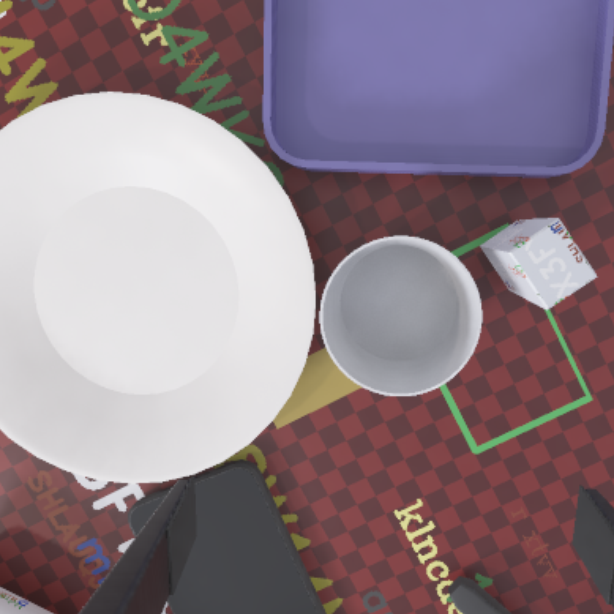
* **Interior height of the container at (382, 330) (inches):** 1.9
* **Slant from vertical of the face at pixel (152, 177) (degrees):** 65
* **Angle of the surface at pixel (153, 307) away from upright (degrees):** 90
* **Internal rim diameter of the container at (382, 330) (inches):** 2.3
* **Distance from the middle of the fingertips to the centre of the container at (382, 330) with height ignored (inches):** 1.0
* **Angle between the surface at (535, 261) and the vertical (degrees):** 90
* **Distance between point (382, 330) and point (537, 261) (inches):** 3.8
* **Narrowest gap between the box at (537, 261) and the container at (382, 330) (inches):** 0.5
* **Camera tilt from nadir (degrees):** 10
